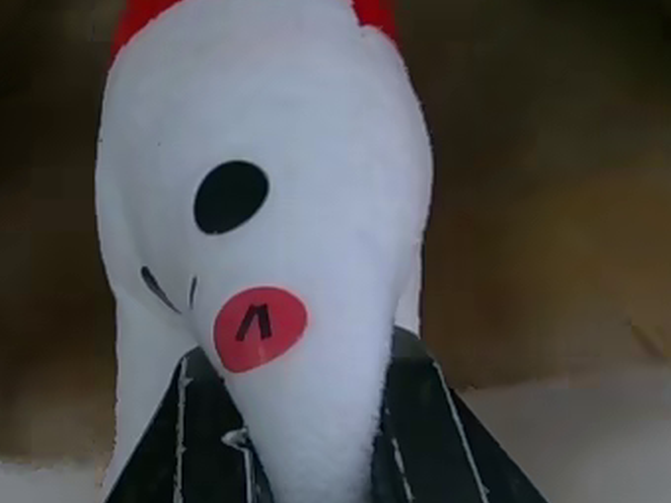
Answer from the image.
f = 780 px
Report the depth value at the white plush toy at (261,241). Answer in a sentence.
Relative to the camera, the white plush toy at (261,241) sits at a depth of 72 mm.
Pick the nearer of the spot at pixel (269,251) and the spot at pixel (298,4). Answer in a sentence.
Comparing the spot at pixel (269,251) with the spot at pixel (298,4), the nearer to the camera is the spot at pixel (269,251).
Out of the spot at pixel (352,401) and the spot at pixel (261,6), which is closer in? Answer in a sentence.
Depth-wise, of the spot at pixel (352,401) and the spot at pixel (261,6), the nearer is the spot at pixel (352,401).
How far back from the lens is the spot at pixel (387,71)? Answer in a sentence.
The spot at pixel (387,71) is at a depth of 93 mm.
